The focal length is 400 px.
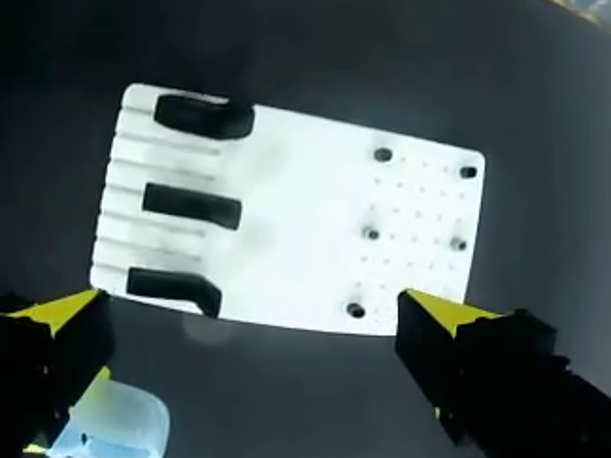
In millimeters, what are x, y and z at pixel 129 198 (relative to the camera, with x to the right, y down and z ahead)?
(-125, -19, 265)

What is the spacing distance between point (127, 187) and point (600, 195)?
1.547 ft

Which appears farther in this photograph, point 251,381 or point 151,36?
point 251,381

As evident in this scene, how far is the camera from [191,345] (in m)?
0.290

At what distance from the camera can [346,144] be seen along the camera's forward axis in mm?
293

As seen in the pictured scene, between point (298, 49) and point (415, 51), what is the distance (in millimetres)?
102

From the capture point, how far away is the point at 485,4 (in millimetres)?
317

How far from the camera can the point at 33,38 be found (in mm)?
244

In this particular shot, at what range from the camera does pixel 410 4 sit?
0.991 ft

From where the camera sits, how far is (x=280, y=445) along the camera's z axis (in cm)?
31.2

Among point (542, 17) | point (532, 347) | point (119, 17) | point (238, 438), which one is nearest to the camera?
point (532, 347)

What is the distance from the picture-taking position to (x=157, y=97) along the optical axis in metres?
0.263

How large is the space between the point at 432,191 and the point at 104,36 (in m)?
0.290

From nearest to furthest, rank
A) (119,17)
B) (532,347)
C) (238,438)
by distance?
1. (532,347)
2. (119,17)
3. (238,438)

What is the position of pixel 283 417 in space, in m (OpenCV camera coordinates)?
(-0.015, 0.160, 0.309)

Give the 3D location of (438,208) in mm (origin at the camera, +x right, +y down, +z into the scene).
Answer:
(108, -14, 311)

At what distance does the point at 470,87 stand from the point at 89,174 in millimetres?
325

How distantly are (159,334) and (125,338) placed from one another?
28 millimetres

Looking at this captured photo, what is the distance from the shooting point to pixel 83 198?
0.265m

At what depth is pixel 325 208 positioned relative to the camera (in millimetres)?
293

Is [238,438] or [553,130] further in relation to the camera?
[553,130]

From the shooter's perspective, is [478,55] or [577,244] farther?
[577,244]

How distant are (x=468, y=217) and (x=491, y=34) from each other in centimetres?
17.7
